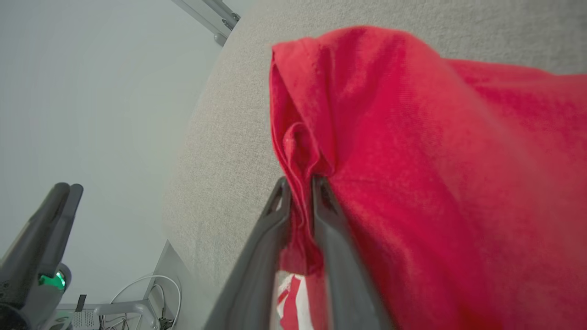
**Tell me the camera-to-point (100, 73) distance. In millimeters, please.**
751 mm

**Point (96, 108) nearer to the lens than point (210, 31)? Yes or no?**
yes

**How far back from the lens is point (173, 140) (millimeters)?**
919 mm

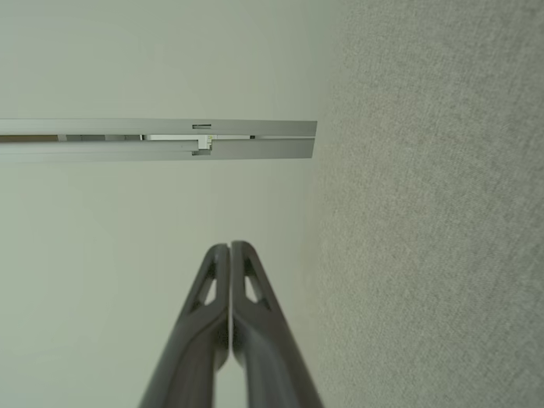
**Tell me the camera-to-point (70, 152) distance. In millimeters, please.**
669 mm

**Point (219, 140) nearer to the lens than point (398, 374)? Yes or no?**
no

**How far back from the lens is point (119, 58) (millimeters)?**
633 mm

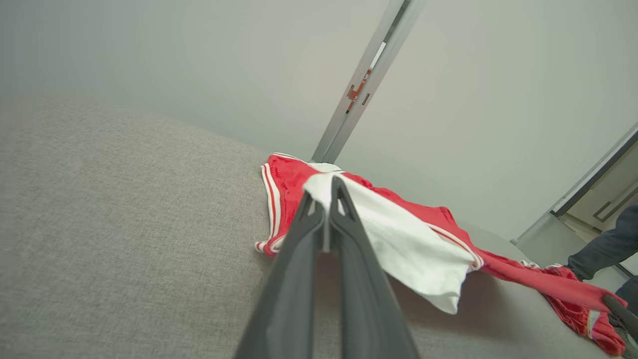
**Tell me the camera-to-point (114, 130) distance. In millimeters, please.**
297 mm

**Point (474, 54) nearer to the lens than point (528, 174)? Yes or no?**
yes

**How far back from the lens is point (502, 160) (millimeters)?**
847 mm

